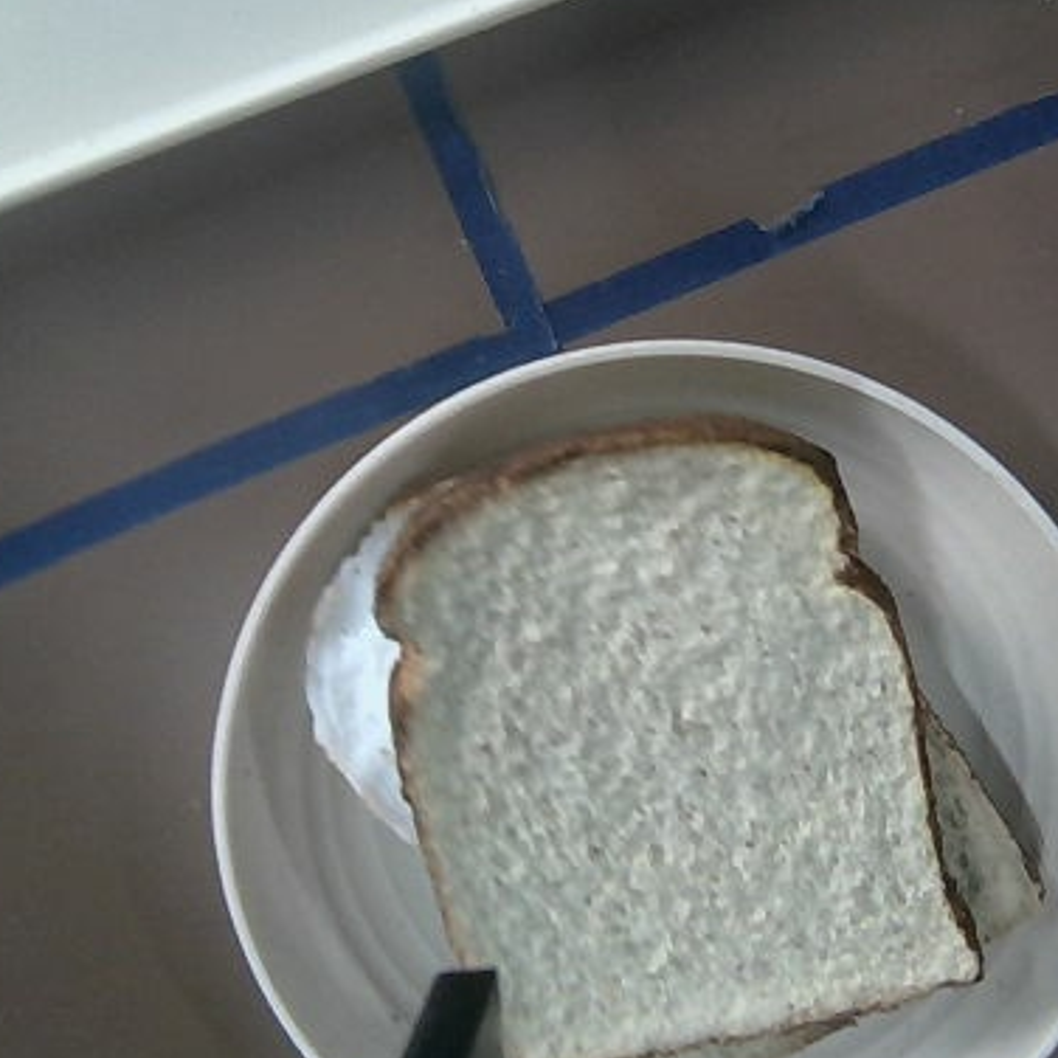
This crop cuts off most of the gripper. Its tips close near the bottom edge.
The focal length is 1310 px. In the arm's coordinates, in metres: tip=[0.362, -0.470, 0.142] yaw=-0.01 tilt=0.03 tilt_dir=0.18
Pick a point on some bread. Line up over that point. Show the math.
Bread: pixel (657, 721)
Where the gripper would land: (729, 795)
Gap right in the picture ~ -0.014 m
Gap up in the picture ~ 0.015 m
Picture right, in the arm's axes = (cos(yaw), sin(yaw)) = (cos(-0.01), sin(-0.01)) = (1.000, -0.010)
Picture up, in the arm's axes = (-sin(yaw), cos(yaw)) = (0.010, 1.000)
Move = gap right * picture right + gap up * picture up = -0.014 * (1.000, -0.010) + 0.015 * (0.010, 1.000) = (-0.014, 0.015) m
New position = tip + move = (0.362, -0.470) + (-0.014, 0.015) = (0.348, -0.455) m
Length of the move = sqrt((-0.014)**2 + 0.015**2) = 0.021 m
Already lined up (within 0.02 m)? 0.021 >= 0.02, so no
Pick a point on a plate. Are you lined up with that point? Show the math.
Plate: pixel (1011, 642)
Where the gripper would land: (729, 795)
Gap right in the picture ~ 0.064 m
Gap up in the picture ~ 0.023 m
Picture right, in the arm's axes = (cos(yaw), sin(yaw)) = (cos(-0.01), sin(-0.01)) = (1.000, -0.010)
Picture up, in the arm's axes = (-sin(yaw), cos(yaw)) = (0.010, 1.000)
Move = gap right * picture right + gap up * picture up = 0.064 * (1.000, -0.010) + 0.023 * (0.010, 1.000) = (0.064, 0.022) m
New position = tip + move = (0.362, -0.470) + (0.064, 0.022) = (0.426, -0.448) m
Length of the move = sqrt(0.064**2 + 0.022**2) = 0.068 m
Lined up (within 0.02 m)? 0.068 >= 0.02, so no
